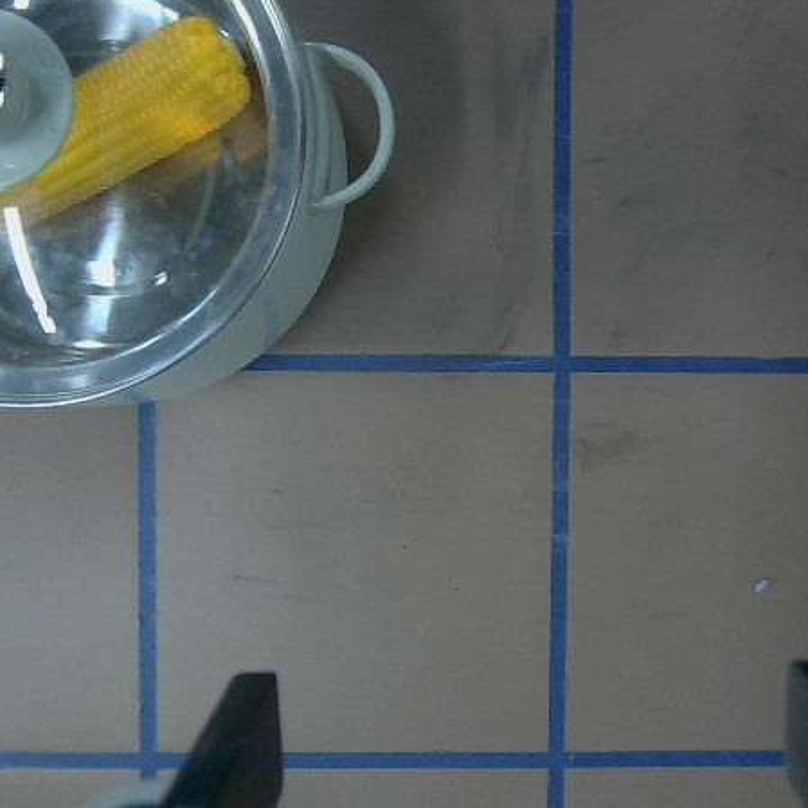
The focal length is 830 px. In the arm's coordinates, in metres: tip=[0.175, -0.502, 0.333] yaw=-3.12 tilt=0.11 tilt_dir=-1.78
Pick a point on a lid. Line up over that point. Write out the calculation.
Lid: pixel (31, 299)
Going straight down, the gripper lands at: (473, 484)
Offset right in the image ≈ -0.205 m
Offset up in the image ≈ 0.100 m
Image right, in the arm's axes = (cos(yaw), sin(yaw)) = (cos(-3.12), sin(-3.12)) = (-1.000, -0.022)
Image up, in the arm's axes = (-sin(yaw), cos(yaw)) = (0.022, -1.000)
Move = offset right × image right + offset up × image up = -0.205 × (-1.000, -0.022) + 0.100 × (0.022, -1.000) = (0.207, -0.095) m
Goal = tip + move = (0.175, -0.502) + (0.207, -0.095) = (0.382, -0.597) m
Length of the move = √(0.207² + (-0.095)²) = 0.228 m
Lined up to begin with (within 0.02 m)? 0.228 ≥ 0.02, so no
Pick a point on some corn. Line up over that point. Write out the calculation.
Corn: pixel (175, 87)
Going straight down, the gripper lands at: (473, 484)
Offset right in the image ≈ -0.139 m
Offset up in the image ≈ 0.199 m
Image right, in the arm's axes = (cos(yaw), sin(yaw)) = (cos(-3.12), sin(-3.12)) = (-1.000, -0.022)
Image up, in the arm's axes = (-sin(yaw), cos(yaw)) = (0.022, -1.000)
Move = offset right × image right + offset up × image up = -0.139 × (-1.000, -0.022) + 0.199 × (0.022, -1.000) = (0.143, -0.196) m
Goal = tip + move = (0.175, -0.502) + (0.143, -0.196) = (0.318, -0.698) m
Length of the move = √(0.143² + (-0.196)²) = 0.243 m
Lined up to begin with (within 0.02 m)? 0.243 ≥ 0.02, so no
